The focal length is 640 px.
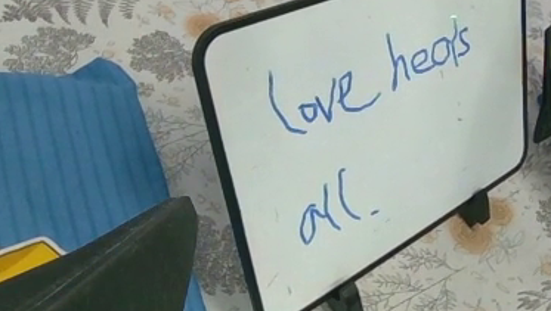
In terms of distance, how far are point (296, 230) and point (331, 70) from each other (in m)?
0.107

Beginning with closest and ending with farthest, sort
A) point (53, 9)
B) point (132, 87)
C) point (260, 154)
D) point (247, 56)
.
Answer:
point (247, 56) < point (260, 154) < point (132, 87) < point (53, 9)

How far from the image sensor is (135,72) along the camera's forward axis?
57.6 cm

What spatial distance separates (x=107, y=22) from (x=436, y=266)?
36.3 centimetres

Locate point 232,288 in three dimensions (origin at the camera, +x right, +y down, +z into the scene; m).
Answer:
(-0.029, 0.095, 0.471)

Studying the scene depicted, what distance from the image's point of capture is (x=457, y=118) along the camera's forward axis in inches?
19.12

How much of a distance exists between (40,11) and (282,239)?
329 mm

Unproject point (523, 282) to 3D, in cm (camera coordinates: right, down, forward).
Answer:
(21.3, 11.0, 52.2)

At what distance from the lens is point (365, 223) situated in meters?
0.457

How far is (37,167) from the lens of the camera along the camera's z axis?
0.483 metres

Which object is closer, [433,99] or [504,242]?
[433,99]

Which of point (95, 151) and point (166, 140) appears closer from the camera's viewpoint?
point (95, 151)

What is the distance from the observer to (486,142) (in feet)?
1.697

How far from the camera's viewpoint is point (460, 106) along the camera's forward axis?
1.587ft

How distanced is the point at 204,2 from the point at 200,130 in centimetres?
16.3

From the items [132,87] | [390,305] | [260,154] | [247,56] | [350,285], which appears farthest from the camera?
[132,87]

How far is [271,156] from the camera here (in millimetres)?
394

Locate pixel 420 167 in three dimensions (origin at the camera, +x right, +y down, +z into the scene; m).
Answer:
(0.111, 0.009, 0.476)

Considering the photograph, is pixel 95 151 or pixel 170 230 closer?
pixel 170 230

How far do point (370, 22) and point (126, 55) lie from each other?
0.258 meters

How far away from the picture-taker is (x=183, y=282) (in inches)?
5.76

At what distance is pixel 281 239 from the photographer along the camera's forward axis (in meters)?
0.417

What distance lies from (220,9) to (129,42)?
0.333 ft
